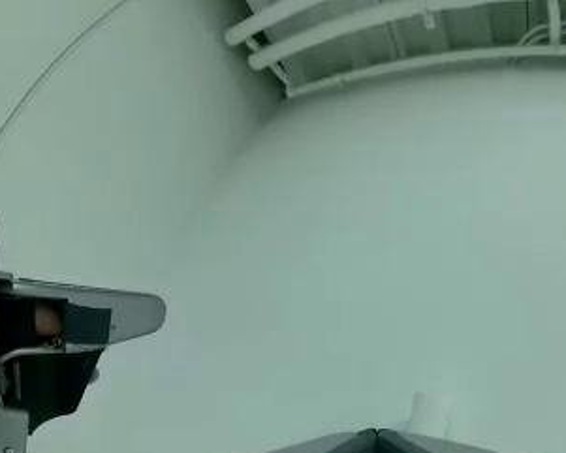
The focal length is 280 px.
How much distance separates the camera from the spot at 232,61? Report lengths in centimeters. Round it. Approximately 153 cm.
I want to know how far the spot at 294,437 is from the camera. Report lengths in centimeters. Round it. Roughly 48 cm from the viewpoint.
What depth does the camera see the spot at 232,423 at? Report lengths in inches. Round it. Roughly 23 in from the viewpoint.
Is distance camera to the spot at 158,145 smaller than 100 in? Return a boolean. True
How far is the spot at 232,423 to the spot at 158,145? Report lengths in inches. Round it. About 42 in.
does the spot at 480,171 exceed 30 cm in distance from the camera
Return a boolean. True
